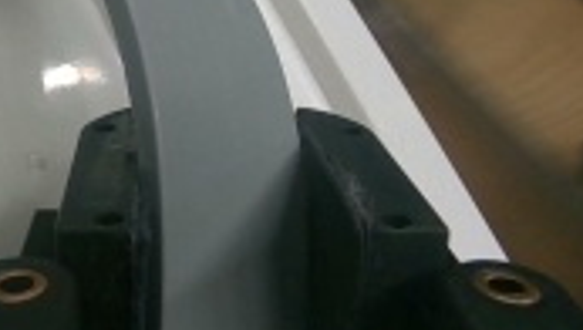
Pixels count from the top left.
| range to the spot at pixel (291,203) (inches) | 3.4 |
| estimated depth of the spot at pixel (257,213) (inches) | 3.3 |
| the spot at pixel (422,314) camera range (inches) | 3.0 |
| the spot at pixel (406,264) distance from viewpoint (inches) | 3.0 |
